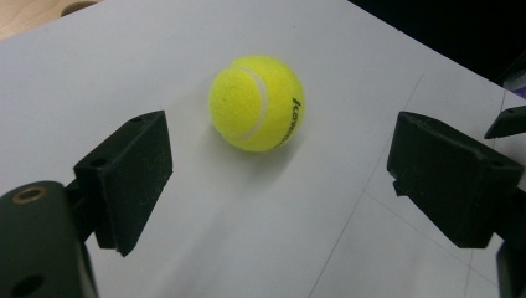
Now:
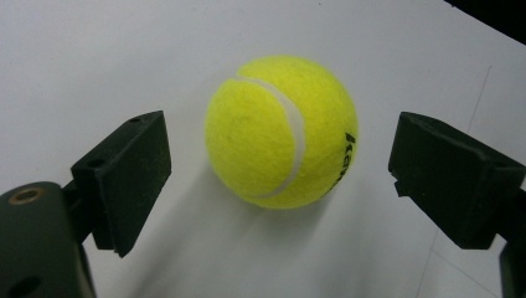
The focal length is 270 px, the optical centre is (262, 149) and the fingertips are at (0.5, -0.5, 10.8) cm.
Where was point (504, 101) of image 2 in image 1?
[431, 98]
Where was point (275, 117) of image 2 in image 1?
[250, 86]
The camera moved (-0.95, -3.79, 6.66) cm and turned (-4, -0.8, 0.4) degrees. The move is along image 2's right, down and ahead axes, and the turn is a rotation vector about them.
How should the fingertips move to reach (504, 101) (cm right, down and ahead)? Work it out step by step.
In image 1: (431, 98)
Lens distortion: small
Without the rotation = (431, 98) rotated by (4, 0.8, -0.4) degrees = (439, 76)
Disparity in x = 439 − 504 = -65 px
Pixels from centre = 439 − 262 = 177 px
Depth = (focal length × move right − pixels from centre × move ahead) ÷ disparity = (270 × (-0.95) − 177 × 6.66) ÷ (-65) = (-256.5 − 1178.82) ÷ (-65) = -1435.32 ÷ (-65) = 22.1 cm
Right of the camera ≈ 20.0 cm
Down from the camera ≈ -4.0 cm
Offset = (right, down, depth) − fingertips = (20.0, -4.0, 22.1) − (0.5, -0.5, 10.8) = (19.5, -3.5, 11.3) cm
Between the fingers? no
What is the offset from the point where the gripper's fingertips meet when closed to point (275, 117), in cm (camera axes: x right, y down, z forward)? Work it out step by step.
In image 1: (250, 86)
Lens distortion: small
Without the rotation = (250, 86) rotated by (4, 0.8, -0.4) degrees = (253, 66)
Disparity in y = 66 − 117 = -51 px
Pixels from centre = 66 − 149 = -83 px
Depth = (focal length × move down − pixels from centre × move ahead) ÷ disparity = (270 × (-3.79) − (-83) × 6.66) ÷ (-51) = (-1023.3 − (-552.78)) ÷ (-51) = -470.52 ÷ (-51) = 9.2 cm
Right of the camera = (x − centre x) × depth ÷ focal length = (275 − 262) × 9.2 ÷ 270 = 0.4 cm
Down from the camera = (y − centre y) × depth ÷ focal length = (117 − 149) × 9.2 ÷ 270 = -1.1 cm
Offset = (right, down, depth) − fingertips = (0.4, -1.1, 9.2) − (0.5, -0.5, 10.8) = (-0.1, -0.6, -1.6) cm
Between the fingers? maybe
